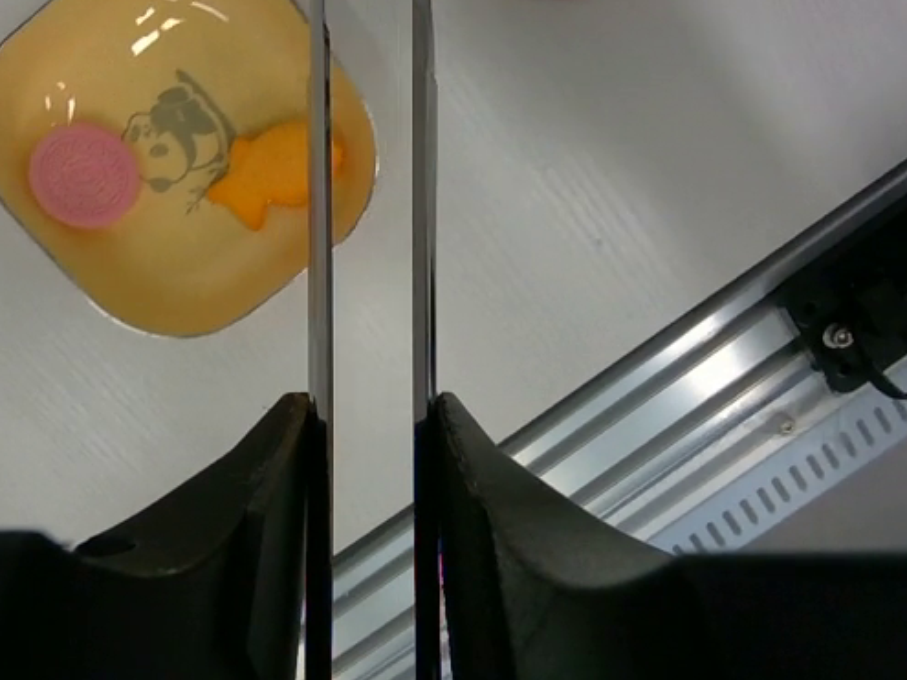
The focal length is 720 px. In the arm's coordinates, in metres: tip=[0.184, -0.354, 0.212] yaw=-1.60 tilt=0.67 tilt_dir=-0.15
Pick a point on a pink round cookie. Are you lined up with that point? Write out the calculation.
Pink round cookie: pixel (85, 171)
Where the gripper would land if it went straight down: (334, 277)
Error right in the picture ≈ -0.107 m
Error up in the picture ≈ 0.049 m
Picture right, in the arm's axes = (cos(yaw), sin(yaw)) = (cos(-1.60), sin(-1.60)) = (-0.029, -1.000)
Picture up, in the arm's axes = (-sin(yaw), cos(yaw)) = (1.000, -0.029)
Move = error right × picture right + error up × picture up = -0.107 × (-0.029, -1.000) + 0.049 × (1.000, -0.029) = (0.052, 0.106) m
Goal = tip + move = (0.184, -0.354) + (0.052, 0.106) = (0.236, -0.248) m
Distance to move = √(0.052² + 0.106²) = 0.118 m
Lined up (within 0.02 m)? 0.118 ≥ 0.02, so no
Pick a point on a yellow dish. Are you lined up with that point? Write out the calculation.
Yellow dish: pixel (174, 46)
Where the gripper would land if it went straight down: (334, 277)
Error right in the picture ≈ -0.068 m
Error up in the picture ≈ 0.102 m
Picture right, in the arm's axes = (cos(yaw), sin(yaw)) = (cos(-1.60), sin(-1.60)) = (-0.029, -1.000)
Picture up, in the arm's axes = (-sin(yaw), cos(yaw)) = (1.000, -0.029)
Move = error right × picture right + error up × picture up = -0.068 × (-0.029, -1.000) + 0.102 × (1.000, -0.029) = (0.104, 0.065) m
Goal = tip + move = (0.184, -0.354) + (0.104, 0.065) = (0.288, -0.289) m
Distance to move = √(0.104² + 0.065²) = 0.123 m
Lined up (within 0.02 m)? 0.123 ≥ 0.02, so no
